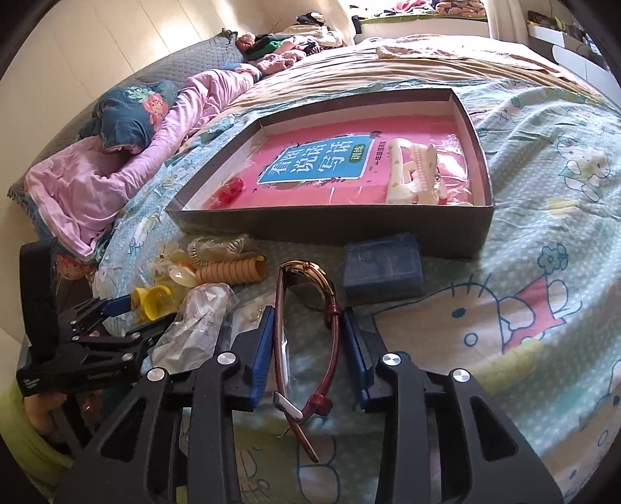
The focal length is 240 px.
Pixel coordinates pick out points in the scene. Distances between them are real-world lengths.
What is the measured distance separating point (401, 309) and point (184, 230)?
24.6 cm

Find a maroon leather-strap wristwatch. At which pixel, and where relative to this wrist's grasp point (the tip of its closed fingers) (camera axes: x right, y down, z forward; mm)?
[306, 310], offset (-2, -3, 11)

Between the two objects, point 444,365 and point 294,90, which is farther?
point 294,90

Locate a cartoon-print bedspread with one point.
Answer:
(543, 240)

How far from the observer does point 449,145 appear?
185 millimetres

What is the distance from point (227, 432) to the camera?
0.160 ft

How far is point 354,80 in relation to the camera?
460mm

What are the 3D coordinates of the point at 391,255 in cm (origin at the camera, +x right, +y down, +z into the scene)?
(4.3, 0.0, 11.8)

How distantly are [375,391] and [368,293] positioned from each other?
58mm

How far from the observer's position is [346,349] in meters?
0.099

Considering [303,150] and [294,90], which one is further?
[294,90]

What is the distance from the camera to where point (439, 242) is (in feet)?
0.389

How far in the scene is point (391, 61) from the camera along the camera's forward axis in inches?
19.78

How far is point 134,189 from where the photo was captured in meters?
0.512

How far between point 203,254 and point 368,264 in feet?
0.435

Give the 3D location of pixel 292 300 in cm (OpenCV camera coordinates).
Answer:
(-1.0, 2.8, 14.7)

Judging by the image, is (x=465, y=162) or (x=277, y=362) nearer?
(x=277, y=362)

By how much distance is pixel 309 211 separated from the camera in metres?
0.139

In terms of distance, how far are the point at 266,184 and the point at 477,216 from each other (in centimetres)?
21.1
